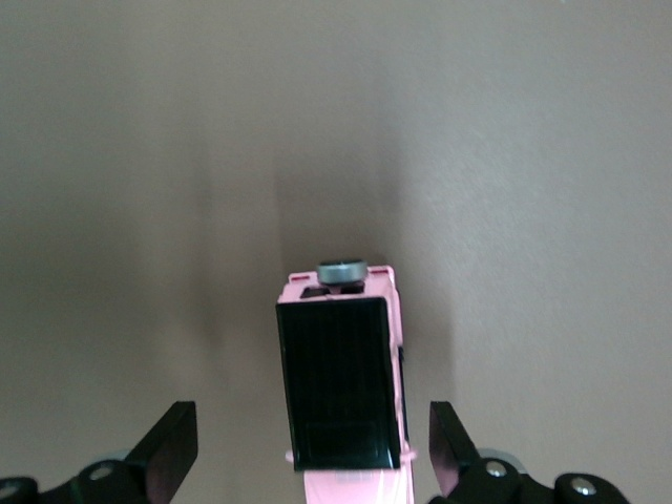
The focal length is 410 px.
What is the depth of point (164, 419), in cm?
13.5
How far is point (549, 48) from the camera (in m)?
0.171
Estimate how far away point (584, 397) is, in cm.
18.8
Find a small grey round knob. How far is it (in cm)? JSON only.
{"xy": [349, 270], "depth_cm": 15.9}
